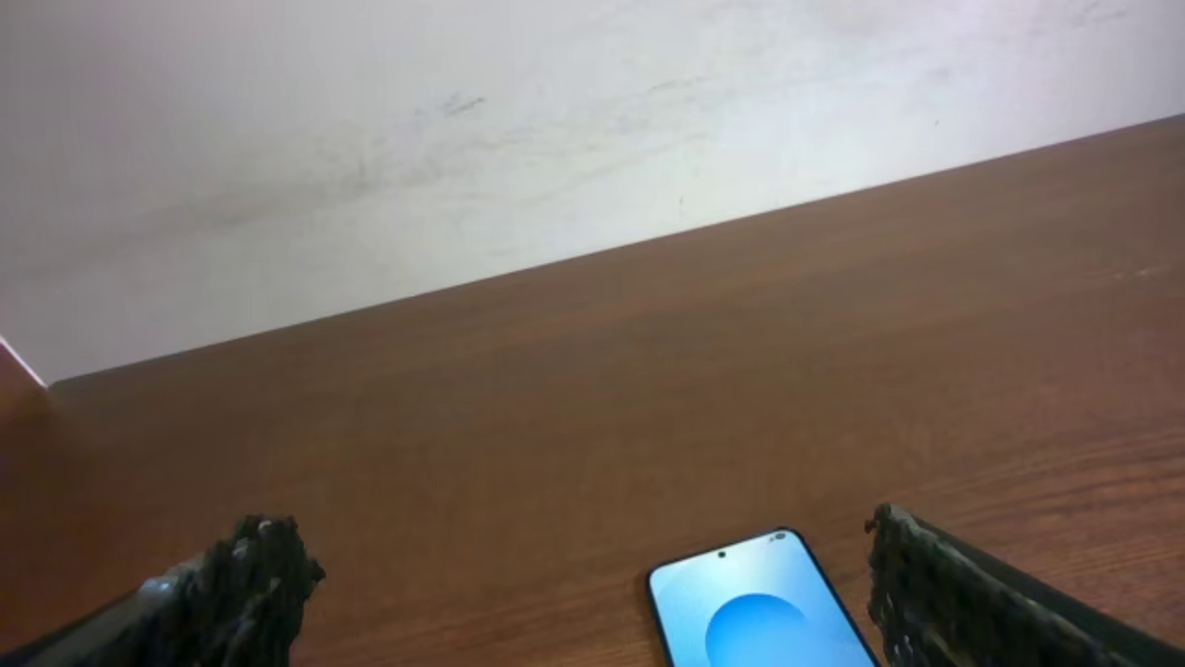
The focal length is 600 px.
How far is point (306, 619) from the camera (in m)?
0.305
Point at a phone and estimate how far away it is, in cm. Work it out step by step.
Location: (750, 612)
Edges: (650, 597), (837, 597)
Span in the image = 837 - 650 = 187 px
Real span ≈ 7.9 cm
Depth = focal length · real span / span in the image = 600 · 7.9 / 187 = 25.3 cm
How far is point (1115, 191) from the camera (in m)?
0.508
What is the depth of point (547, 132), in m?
0.557
